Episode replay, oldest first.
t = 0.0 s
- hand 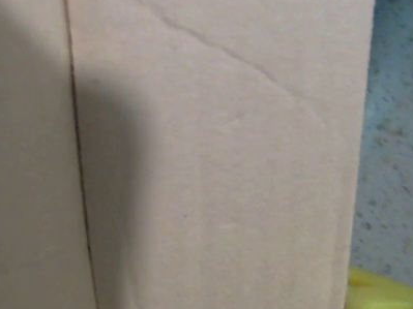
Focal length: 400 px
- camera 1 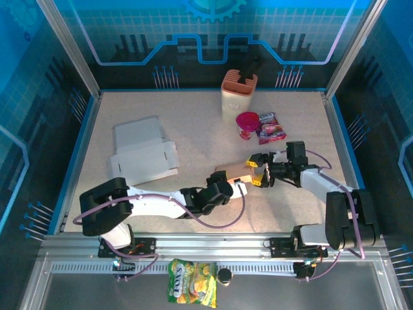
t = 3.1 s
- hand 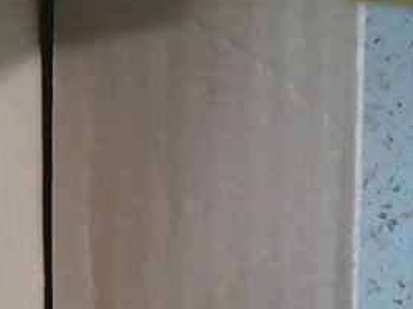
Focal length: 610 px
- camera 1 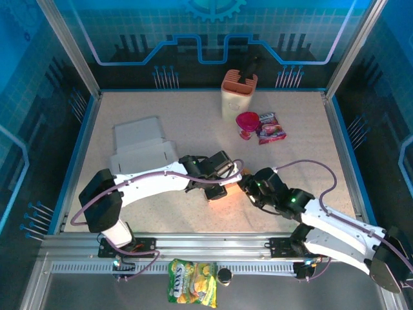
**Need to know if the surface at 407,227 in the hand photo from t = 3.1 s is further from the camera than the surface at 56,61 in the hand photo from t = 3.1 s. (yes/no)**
Yes

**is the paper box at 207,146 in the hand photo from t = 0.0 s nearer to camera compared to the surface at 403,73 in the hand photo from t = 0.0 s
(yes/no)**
Yes

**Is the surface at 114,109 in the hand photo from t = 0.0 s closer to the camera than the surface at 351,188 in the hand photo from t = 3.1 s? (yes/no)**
Yes

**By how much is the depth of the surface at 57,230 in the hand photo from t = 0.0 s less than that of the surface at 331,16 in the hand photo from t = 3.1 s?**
2.0 cm

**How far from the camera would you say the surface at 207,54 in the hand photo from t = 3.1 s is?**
6.9 cm

